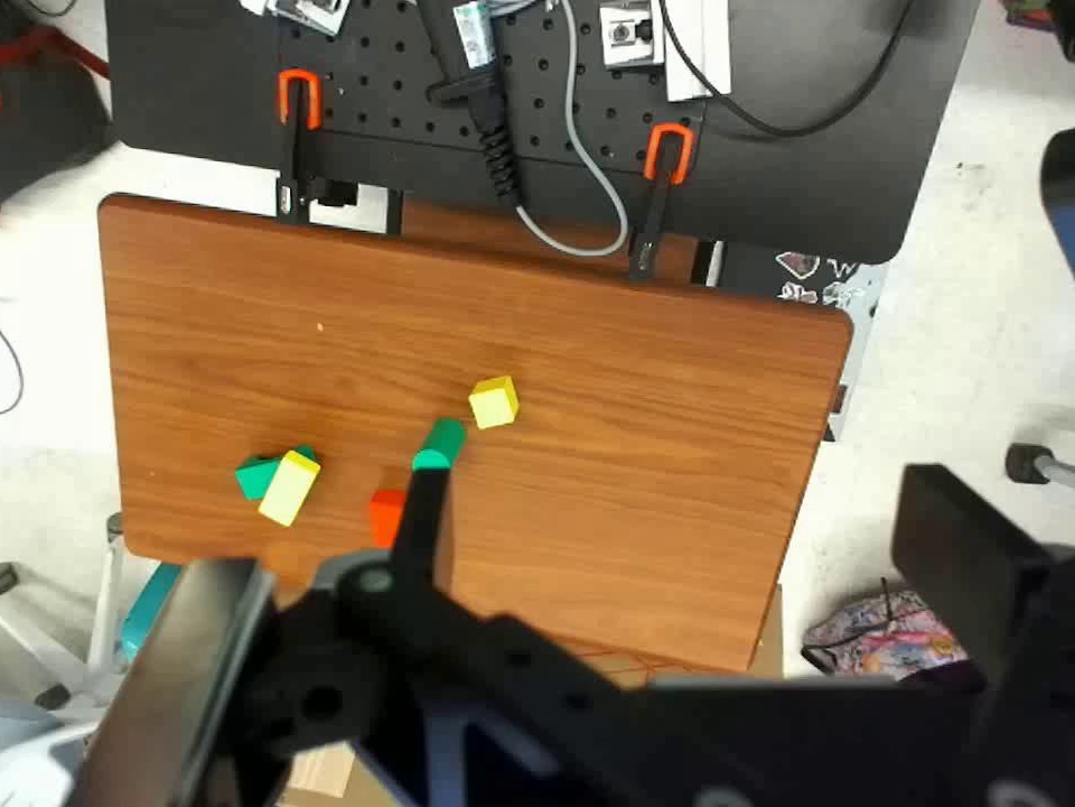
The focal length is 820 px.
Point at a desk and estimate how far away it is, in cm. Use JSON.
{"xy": [628, 515], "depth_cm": 69.2}
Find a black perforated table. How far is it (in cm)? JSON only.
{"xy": [541, 111], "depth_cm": 57.5}
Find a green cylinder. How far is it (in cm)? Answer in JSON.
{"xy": [441, 441], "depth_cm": 65.3}
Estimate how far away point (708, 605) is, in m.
0.715
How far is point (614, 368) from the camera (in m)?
0.643
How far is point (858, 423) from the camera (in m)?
1.427
